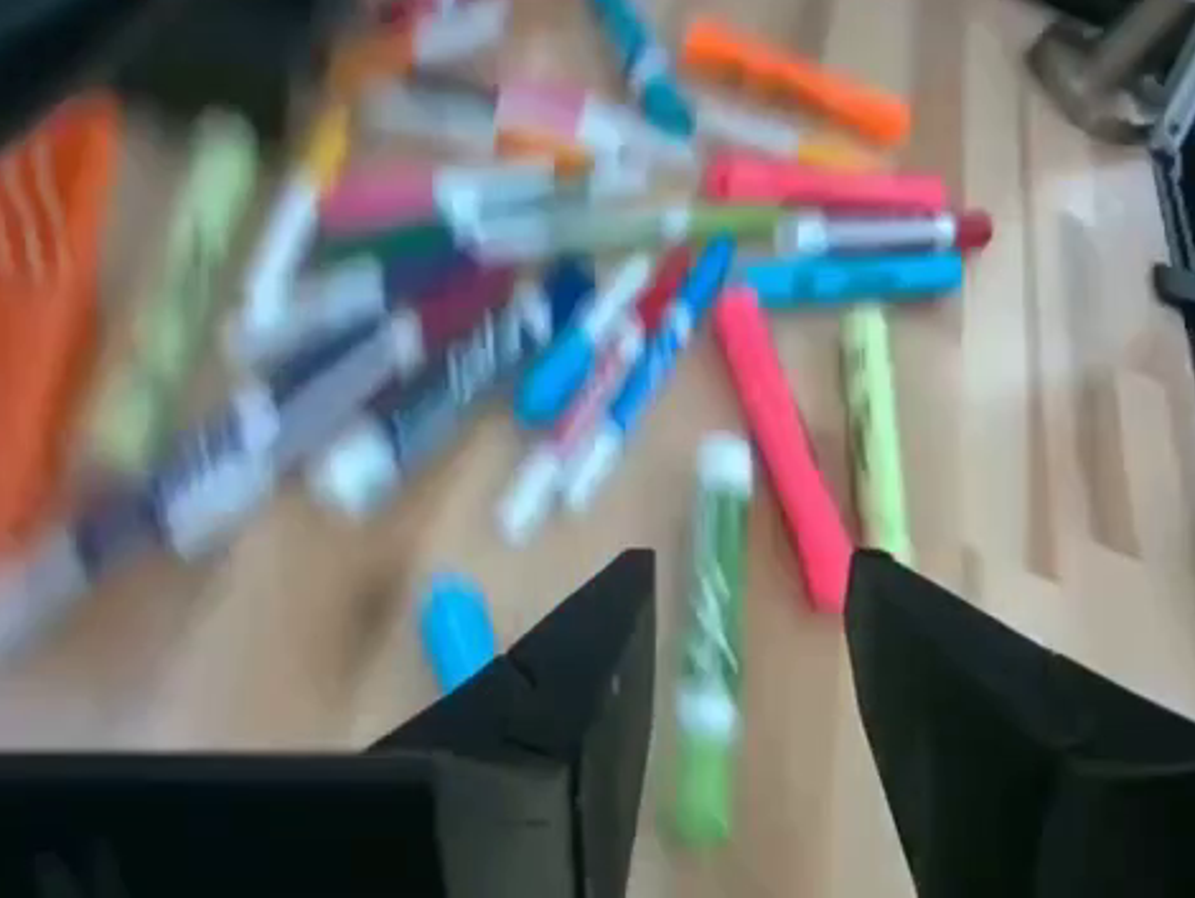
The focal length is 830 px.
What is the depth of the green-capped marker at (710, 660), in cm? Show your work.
Actual size ≈ 12.3 cm
Edges: (695, 845), (729, 432)
Size in the image = sqrt((729 - 695)^2 + (845 - 432)^2) = 414 px
Distance from the camera = focal length * actual size / size in the image = 830 * 12.3 / 414 = 24.7 cm
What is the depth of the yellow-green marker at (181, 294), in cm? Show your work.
Actual size ≈ 1.9 cm
Edges: (150, 283), (215, 307)
Size in the image = sqrt((215 - 150)^2 + (307 - 283)^2) = 69 px
Distance from the camera = focal length * actual size / size in the image = 830 * 1.9 / 69 = 22.9 cm
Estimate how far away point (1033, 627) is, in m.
0.299
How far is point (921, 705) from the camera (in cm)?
8.1
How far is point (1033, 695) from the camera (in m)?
0.067
